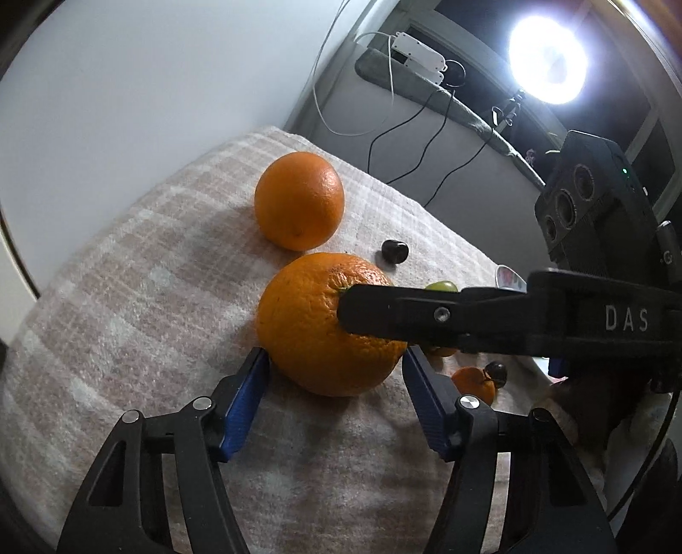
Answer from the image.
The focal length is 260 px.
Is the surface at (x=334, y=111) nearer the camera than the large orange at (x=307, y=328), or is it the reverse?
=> The large orange at (x=307, y=328)
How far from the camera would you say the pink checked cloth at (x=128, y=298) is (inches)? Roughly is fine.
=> Roughly 4in
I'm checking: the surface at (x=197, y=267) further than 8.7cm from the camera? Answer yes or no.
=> Yes
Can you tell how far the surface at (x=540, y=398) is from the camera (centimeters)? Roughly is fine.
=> Roughly 22cm
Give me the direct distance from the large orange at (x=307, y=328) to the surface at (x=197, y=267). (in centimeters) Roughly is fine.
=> Roughly 9cm
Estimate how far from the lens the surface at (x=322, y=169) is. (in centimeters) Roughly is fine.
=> Roughly 16cm
